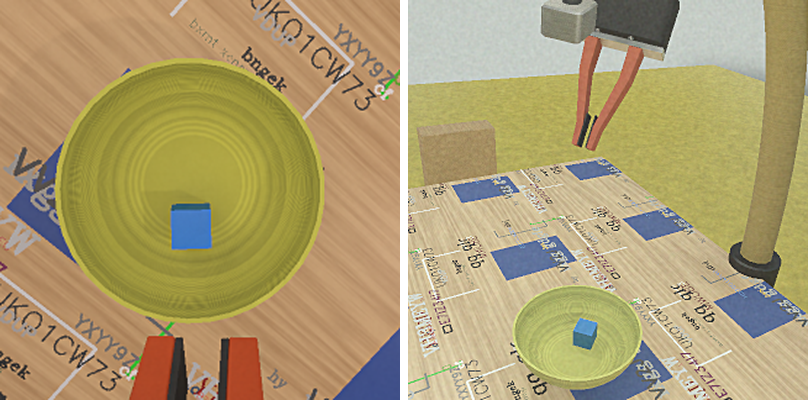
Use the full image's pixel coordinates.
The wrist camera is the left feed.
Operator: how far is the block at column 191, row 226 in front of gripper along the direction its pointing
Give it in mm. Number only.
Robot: 217
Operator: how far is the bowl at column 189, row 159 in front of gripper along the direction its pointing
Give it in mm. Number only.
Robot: 261
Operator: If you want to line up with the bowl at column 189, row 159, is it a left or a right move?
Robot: left
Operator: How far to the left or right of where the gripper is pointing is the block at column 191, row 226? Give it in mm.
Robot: 34 left
